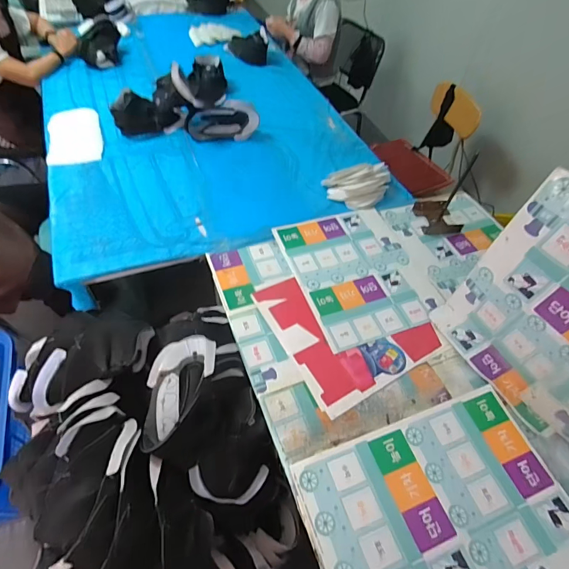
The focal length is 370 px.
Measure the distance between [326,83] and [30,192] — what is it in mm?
1799

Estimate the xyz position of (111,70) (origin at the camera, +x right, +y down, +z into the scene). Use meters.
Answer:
(-0.832, -1.033, 1.803)

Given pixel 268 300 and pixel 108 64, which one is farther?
pixel 108 64

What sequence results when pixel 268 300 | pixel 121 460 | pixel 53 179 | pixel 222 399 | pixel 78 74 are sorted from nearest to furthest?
1. pixel 121 460
2. pixel 222 399
3. pixel 268 300
4. pixel 53 179
5. pixel 78 74

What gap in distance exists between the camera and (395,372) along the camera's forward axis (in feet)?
3.08

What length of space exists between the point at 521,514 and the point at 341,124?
1488 millimetres

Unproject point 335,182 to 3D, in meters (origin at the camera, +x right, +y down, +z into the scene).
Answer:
(0.180, -0.364, 1.330)

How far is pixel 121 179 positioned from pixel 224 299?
0.65 m

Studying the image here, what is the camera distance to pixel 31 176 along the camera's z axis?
1970mm

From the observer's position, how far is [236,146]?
4.960 feet

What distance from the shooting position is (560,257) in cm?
73.7

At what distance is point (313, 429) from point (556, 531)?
525 mm

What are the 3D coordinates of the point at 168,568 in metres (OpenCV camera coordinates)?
(-0.266, 0.647, 0.854)

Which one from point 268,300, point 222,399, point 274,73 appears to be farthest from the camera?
point 274,73

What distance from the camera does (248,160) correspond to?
4.829ft

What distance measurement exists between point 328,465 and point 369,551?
163 millimetres

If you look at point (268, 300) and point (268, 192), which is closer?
point (268, 300)

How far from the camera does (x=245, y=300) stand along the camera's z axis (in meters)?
1.05

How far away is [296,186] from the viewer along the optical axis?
54.45 inches

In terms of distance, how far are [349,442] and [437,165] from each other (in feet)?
5.81

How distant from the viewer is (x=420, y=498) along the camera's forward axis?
2.512 ft

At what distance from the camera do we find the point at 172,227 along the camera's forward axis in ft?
3.91
